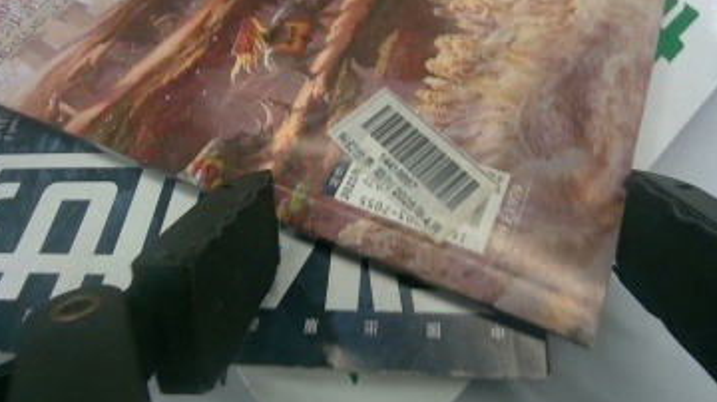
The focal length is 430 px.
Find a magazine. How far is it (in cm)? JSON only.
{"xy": [449, 46], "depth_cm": 11.0}
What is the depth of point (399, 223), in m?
0.087
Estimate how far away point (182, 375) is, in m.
0.063
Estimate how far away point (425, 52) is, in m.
0.109
